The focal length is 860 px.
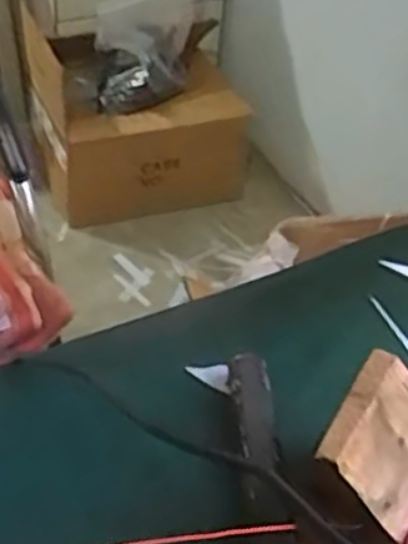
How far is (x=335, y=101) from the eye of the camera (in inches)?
64.37

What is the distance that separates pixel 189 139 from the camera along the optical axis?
5.434 ft

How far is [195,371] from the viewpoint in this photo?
496 mm

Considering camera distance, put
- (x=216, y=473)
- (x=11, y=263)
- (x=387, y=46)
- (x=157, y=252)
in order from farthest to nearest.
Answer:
(x=157, y=252) → (x=387, y=46) → (x=11, y=263) → (x=216, y=473)

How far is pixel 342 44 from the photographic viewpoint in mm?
1582

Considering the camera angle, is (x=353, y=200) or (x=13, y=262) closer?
(x=13, y=262)

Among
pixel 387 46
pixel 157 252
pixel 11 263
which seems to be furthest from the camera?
pixel 157 252

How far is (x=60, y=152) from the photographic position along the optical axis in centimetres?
162.0

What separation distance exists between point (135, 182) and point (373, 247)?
1.126 meters

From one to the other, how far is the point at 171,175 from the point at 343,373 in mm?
1252

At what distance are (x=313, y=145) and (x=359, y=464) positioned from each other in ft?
4.479

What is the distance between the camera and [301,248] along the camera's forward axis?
3.603 ft

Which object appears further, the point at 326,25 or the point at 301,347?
the point at 326,25

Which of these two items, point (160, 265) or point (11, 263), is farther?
point (160, 265)

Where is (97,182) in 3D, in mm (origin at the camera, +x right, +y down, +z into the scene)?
(-201, -168, 1633)

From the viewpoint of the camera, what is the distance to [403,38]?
1.462 metres

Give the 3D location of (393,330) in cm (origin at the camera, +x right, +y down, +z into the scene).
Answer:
(11.7, 3.6, 53.6)

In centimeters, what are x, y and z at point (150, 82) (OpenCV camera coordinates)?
(-10.4, -36.1, 167.2)

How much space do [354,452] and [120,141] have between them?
4.192 ft

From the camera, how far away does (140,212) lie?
1.749 meters

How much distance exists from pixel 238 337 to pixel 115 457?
0.371 feet

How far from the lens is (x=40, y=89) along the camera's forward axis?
1597 mm

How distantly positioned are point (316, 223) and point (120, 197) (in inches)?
26.41
